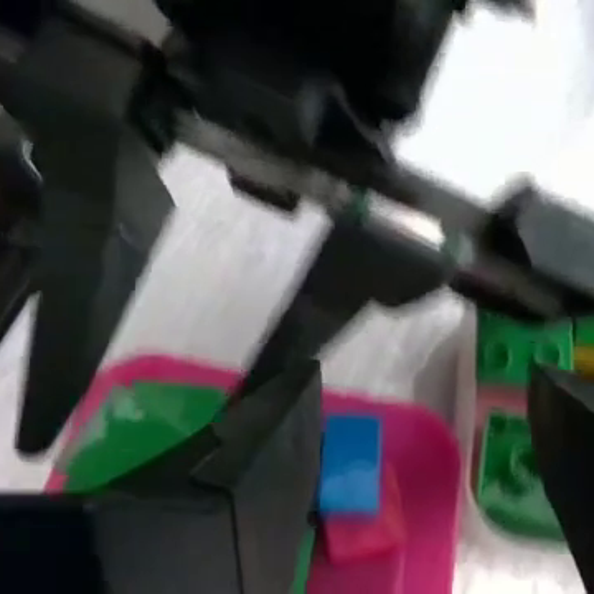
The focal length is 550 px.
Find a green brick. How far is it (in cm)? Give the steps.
Pixel: (513, 344)
Edge pixels: (477, 348), (571, 348)
Apparent size = 571 - 477 = 94 px
Real size ≈ 3.1 cm
Depth = focal length × real size / apparent size = 550 × 3.1 / 94 = 18.1 cm
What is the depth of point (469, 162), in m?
0.343
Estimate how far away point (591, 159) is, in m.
0.353
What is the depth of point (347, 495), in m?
0.172
